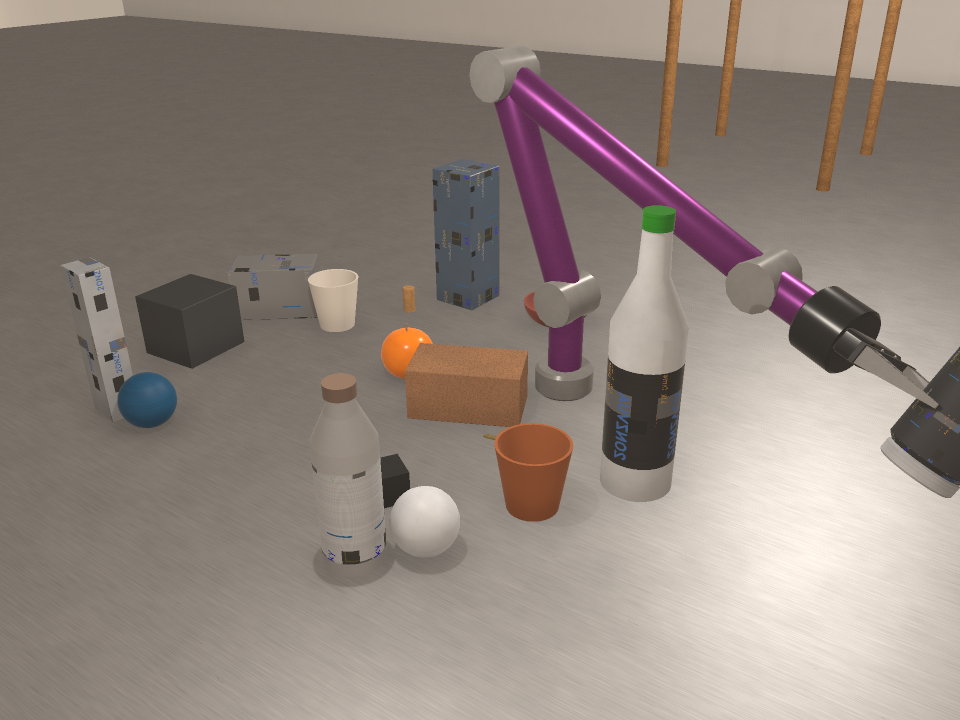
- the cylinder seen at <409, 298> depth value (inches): 52.0
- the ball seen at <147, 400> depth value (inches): 39.4
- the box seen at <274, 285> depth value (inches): 50.8
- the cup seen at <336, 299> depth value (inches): 48.9
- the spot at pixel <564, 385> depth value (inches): 42.2
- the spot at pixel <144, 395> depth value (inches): 39.4
